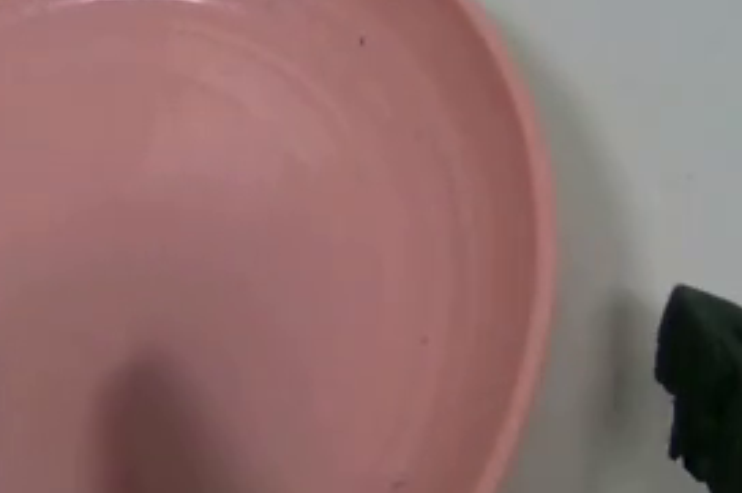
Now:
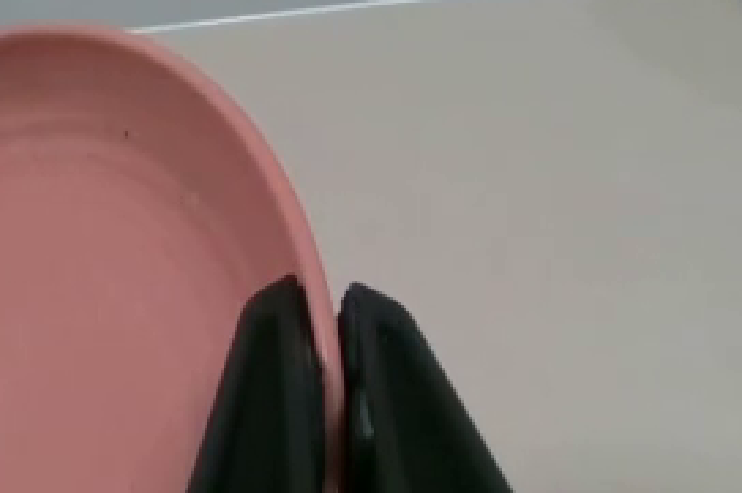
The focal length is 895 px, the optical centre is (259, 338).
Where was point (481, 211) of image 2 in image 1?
out of view
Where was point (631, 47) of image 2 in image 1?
out of view
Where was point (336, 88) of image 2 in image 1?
out of view
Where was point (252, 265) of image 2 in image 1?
moved
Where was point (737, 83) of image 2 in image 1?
out of view
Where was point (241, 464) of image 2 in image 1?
on the gripper
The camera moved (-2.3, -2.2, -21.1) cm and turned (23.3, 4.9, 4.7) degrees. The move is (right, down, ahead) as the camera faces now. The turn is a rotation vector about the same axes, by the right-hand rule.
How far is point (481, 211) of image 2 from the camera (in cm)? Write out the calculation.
Match in image 1: out of view, so can't triangulate
Estimated depth ≈ 46.0 cm
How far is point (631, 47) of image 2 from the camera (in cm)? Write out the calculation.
Match in image 1: out of view, so can't triangulate
Estimated depth ≈ 54.0 cm
